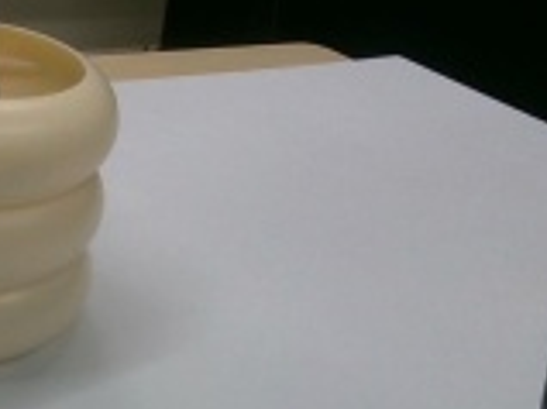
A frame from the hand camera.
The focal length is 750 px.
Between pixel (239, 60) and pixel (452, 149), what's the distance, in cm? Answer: 23.4cm
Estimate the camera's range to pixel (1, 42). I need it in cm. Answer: Maybe 27.1cm.
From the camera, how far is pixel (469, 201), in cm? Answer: Roughly 49.3cm.
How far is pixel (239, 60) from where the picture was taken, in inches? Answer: The depth is 28.1in.
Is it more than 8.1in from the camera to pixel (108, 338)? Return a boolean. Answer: True
